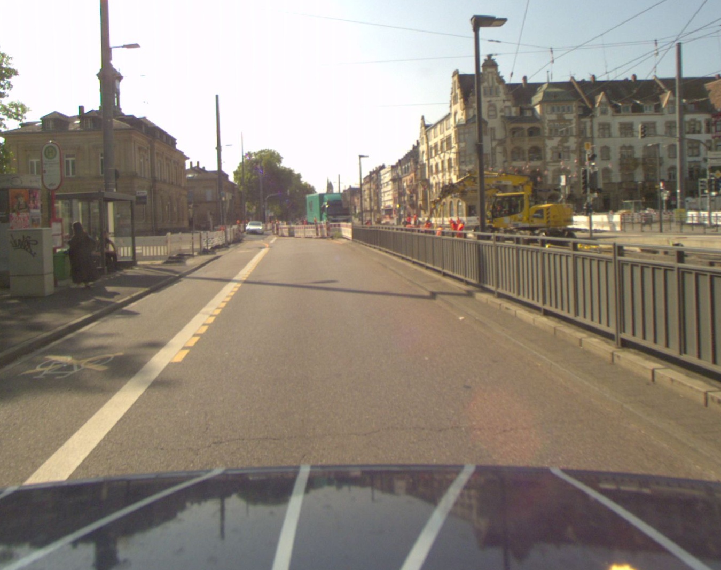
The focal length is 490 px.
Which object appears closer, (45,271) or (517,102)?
(45,271)

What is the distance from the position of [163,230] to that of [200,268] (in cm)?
3555

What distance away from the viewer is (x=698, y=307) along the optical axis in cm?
381

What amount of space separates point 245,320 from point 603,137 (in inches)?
3231

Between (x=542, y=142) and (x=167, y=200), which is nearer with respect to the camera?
(x=167, y=200)

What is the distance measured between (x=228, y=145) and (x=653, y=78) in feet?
244

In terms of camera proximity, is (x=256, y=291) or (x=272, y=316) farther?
(x=256, y=291)

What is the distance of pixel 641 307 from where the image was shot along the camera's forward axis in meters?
4.42

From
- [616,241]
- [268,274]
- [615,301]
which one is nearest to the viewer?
[615,301]

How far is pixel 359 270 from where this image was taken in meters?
14.7

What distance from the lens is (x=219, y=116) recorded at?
4296cm

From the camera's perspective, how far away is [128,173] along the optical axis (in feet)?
138

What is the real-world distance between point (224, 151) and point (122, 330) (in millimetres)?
39407

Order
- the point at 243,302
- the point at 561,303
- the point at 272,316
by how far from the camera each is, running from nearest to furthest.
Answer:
the point at 561,303 < the point at 272,316 < the point at 243,302

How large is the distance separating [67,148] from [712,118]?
90.2 metres

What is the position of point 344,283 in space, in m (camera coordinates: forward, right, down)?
(12.13, -0.48, -0.08)

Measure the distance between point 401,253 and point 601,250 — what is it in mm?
10829

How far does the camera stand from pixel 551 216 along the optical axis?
84.7ft

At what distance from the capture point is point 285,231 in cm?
4633

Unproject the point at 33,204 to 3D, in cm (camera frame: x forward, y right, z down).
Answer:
(1111, -817, -197)

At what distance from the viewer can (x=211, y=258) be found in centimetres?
2107

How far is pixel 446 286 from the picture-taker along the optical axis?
32.4ft

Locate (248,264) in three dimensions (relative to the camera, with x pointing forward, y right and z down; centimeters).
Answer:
(1840, -442, -82)
